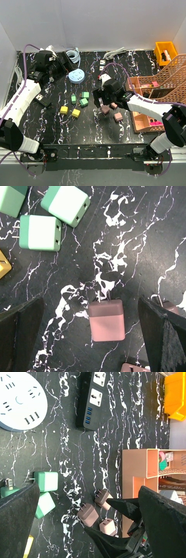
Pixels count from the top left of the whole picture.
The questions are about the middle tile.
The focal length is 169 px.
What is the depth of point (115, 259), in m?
0.22
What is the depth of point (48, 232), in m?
0.20
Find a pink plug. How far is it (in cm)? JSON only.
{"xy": [107, 319], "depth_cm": 19.7}
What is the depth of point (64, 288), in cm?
23.1
